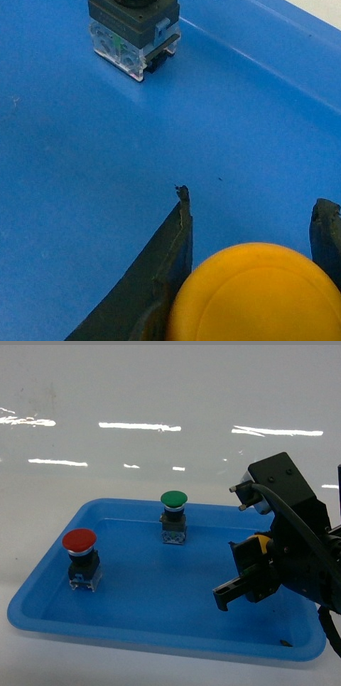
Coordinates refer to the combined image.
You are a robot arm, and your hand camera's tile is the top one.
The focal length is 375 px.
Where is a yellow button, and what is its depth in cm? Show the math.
Location: (262, 299)
Edges: (179, 293), (340, 293)
Apparent size = 340 - 179 = 161 px
True size ~ 3.2 cm
Distance from the camera = focal length * true size / apparent size = 375 * 3.2 / 161 = 7.5 cm
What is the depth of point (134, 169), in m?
0.16
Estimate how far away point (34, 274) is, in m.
0.13
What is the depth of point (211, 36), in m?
0.21
